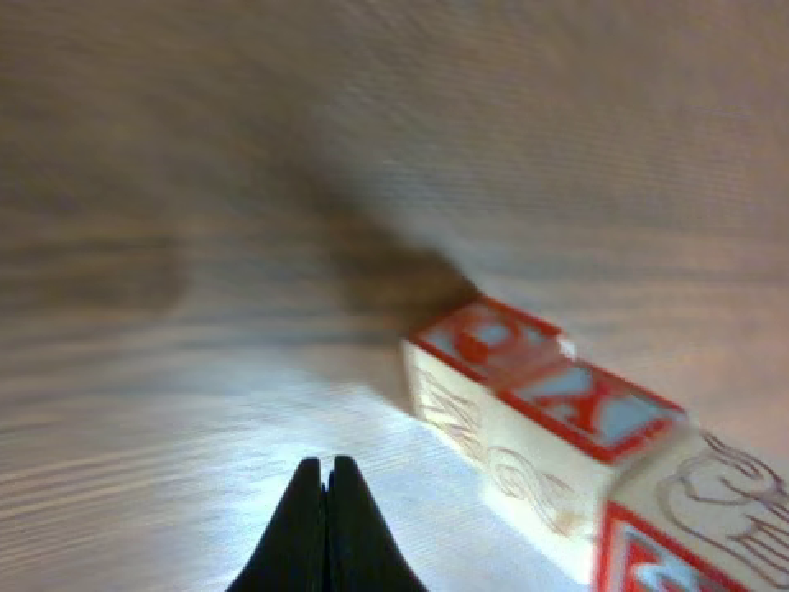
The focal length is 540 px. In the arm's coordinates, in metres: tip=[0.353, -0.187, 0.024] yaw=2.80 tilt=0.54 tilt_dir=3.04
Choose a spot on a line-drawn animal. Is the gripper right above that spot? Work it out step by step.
Line-drawn animal: pixel (722, 494)
Going straight down, the gripper lands at: (251, 397)
Offset right in the picture ≈ 0.055 m
Offset up in the picture ≈ 0.004 m
Picture right, in the arm's axes = (cos(yaw), sin(yaw)) = (cos(2.80), sin(2.80)) = (-0.942, 0.335)
Picture up, in the arm's axes = (-sin(yaw), cos(yaw)) = (-0.335, -0.942)
Move = offset right × picture right + offset up × picture up = 0.055 × (-0.942, 0.335) + 0.004 × (-0.335, -0.942) = (-0.053, 0.015) m
Goal = tip + move = (0.353, -0.187) + (-0.053, 0.015) = (0.300, -0.172) m
Length of the move = √((-0.053)² + 0.015²) = 0.055 m
Lined up (within 0.02 m)? 0.055 ≥ 0.02, so no
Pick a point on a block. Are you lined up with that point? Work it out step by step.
Block: pixel (577, 425)
Going straight down, the gripper lands at: (251, 397)
Offset right in the picture ≈ 0.049 m
Offset up in the picture ≈ 0.006 m (measured in the arm's xy plane; from this camera angle, the point appears below the landing spot)
Picture right, in the arm's axes = (cos(yaw), sin(yaw)) = (cos(2.80), sin(2.80)) = (-0.942, 0.335)
Picture up, in the arm's axes = (-sin(yaw), cos(yaw)) = (-0.335, -0.942)
Move = offset right × picture right + offset up × picture up = 0.049 × (-0.942, 0.335) + 0.006 × (-0.335, -0.942) = (-0.048, 0.011) m
Goal = tip + move = (0.353, -0.187) + (-0.048, 0.011) = (0.305, -0.176) m
Length of the move = √((-0.048)² + 0.011²) = 0.049 m
Lined up (within 0.02 m)? 0.049 ≥ 0.02, so no
